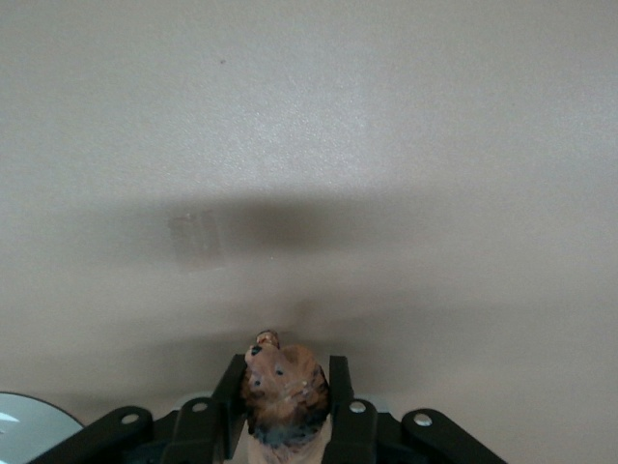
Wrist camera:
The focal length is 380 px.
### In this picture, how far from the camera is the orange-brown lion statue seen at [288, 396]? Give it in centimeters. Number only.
14.3

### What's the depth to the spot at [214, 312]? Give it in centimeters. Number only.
19.0

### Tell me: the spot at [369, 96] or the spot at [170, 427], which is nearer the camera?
spot at [170, 427]

